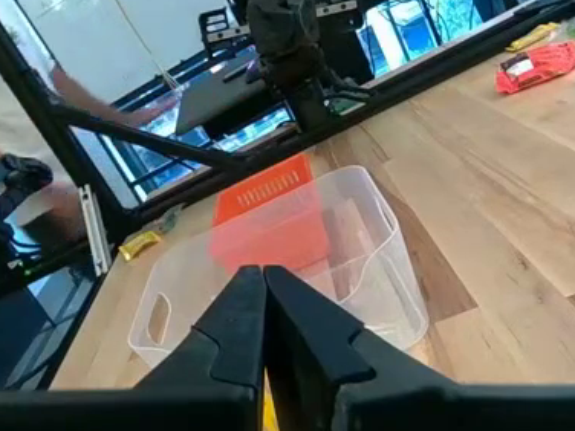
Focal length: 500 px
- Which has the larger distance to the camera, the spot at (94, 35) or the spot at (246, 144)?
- the spot at (94, 35)
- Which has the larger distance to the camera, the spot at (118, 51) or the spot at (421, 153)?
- the spot at (118, 51)
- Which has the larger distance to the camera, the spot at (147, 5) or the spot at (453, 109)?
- the spot at (147, 5)
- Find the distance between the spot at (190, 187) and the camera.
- about 815 millimeters
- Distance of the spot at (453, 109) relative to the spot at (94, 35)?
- about 2979 millimeters
